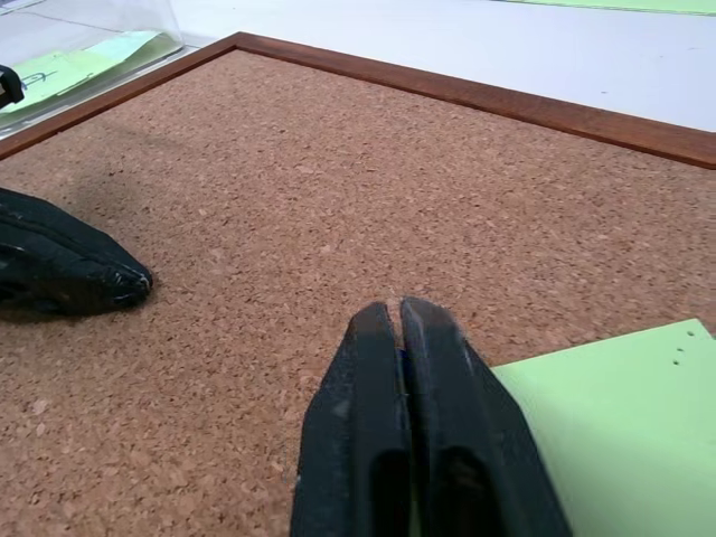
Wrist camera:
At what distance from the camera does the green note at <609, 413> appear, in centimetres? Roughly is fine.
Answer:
9 centimetres
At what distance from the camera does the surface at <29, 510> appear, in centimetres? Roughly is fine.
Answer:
9 centimetres
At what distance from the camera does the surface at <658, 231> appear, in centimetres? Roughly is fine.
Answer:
12 centimetres
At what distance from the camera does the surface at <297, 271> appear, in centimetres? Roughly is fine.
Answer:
13 centimetres
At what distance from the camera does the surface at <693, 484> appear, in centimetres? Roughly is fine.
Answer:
8 centimetres
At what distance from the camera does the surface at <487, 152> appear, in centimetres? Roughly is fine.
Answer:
16 centimetres
